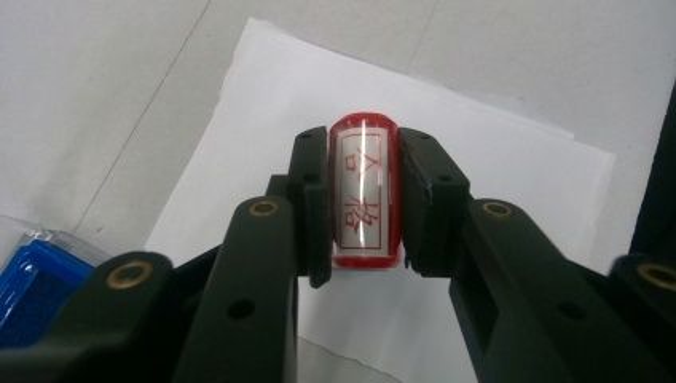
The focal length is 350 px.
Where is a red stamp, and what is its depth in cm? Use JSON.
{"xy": [364, 192], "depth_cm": 10.4}
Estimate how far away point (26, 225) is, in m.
0.131
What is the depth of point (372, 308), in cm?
12.9
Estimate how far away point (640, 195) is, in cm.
13.9
